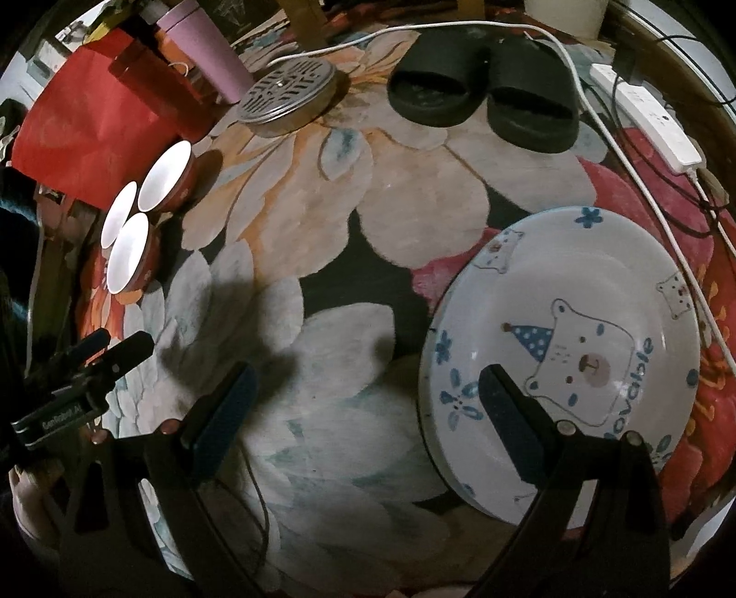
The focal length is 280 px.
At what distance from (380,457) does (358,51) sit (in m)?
0.503

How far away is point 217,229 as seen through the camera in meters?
0.278

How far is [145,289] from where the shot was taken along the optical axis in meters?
0.298

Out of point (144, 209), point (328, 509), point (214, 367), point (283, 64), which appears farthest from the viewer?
point (283, 64)

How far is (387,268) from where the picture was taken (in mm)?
212

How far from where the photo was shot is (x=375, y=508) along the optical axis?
0.165 metres

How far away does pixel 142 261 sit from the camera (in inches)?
9.78

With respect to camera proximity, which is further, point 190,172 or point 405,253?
point 190,172

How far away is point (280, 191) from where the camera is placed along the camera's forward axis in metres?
0.264

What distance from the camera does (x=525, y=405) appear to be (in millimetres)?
77

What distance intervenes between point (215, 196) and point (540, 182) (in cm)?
34.8

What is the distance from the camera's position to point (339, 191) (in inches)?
9.58

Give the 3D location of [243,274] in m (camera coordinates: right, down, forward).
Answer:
(-0.113, -0.017, 0.249)

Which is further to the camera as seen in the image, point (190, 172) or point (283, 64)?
point (283, 64)

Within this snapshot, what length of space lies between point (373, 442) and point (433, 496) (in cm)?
6.1

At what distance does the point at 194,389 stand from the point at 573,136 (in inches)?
17.51

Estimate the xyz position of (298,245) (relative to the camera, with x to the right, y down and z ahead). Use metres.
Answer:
(-0.057, -0.042, 0.240)

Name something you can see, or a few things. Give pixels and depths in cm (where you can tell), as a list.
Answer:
- bear plate (566, 359): 13.4 cm
- white cable (648, 196)
